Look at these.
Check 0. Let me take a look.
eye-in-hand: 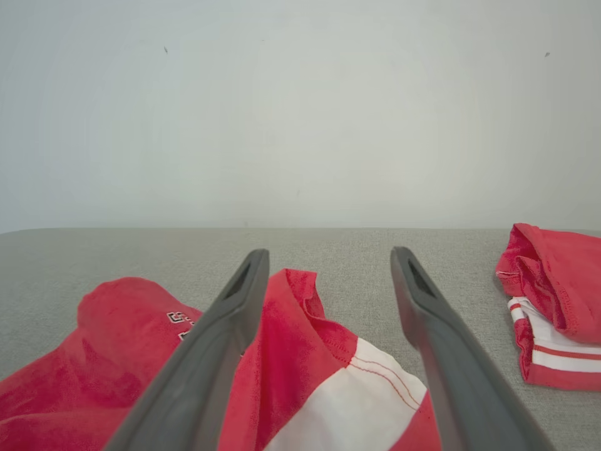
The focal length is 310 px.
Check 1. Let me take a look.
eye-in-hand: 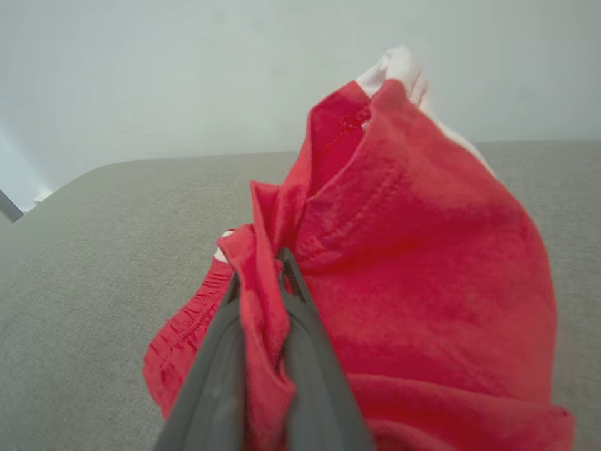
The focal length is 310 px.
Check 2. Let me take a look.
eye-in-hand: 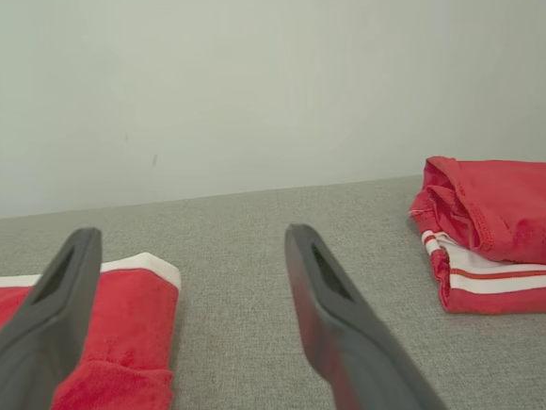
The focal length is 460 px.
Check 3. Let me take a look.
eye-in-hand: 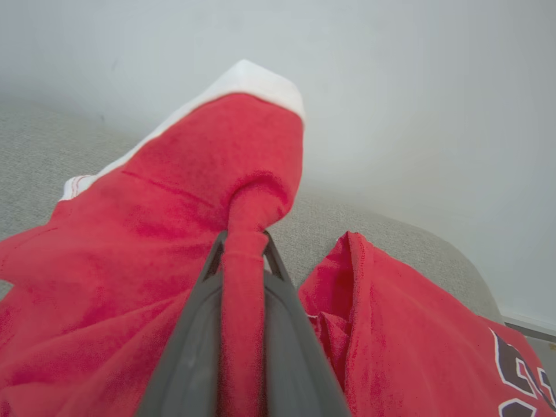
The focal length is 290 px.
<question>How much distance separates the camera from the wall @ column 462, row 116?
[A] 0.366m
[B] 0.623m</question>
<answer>A</answer>
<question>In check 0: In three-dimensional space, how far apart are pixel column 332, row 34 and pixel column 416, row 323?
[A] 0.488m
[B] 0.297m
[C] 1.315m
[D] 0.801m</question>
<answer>A</answer>
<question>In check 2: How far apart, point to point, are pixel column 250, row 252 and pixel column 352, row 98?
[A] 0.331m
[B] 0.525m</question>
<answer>A</answer>
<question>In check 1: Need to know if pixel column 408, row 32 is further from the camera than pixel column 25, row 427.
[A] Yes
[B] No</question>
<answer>A</answer>
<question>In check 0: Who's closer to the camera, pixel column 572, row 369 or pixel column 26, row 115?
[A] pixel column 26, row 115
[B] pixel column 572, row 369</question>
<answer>B</answer>
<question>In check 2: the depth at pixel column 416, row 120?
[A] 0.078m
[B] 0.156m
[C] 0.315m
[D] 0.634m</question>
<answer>D</answer>
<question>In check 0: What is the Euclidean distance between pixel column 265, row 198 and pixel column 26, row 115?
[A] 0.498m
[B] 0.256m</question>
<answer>A</answer>
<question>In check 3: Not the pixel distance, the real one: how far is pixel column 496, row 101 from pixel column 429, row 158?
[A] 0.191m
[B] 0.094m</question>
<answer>B</answer>
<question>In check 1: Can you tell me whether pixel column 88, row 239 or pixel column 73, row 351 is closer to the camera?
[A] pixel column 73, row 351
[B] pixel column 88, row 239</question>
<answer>A</answer>
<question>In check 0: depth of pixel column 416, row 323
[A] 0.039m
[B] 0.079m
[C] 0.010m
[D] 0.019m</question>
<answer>B</answer>
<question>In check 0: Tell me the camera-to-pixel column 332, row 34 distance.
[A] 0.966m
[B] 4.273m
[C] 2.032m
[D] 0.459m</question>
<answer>D</answer>
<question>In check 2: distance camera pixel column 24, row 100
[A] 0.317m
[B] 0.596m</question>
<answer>B</answer>
